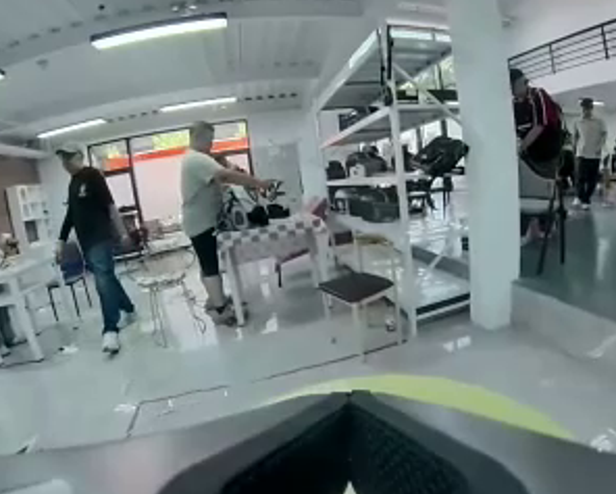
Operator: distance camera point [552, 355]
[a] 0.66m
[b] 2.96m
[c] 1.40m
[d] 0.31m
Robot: [c]
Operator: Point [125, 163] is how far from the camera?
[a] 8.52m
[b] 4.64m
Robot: [b]
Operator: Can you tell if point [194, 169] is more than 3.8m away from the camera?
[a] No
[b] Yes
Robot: [a]
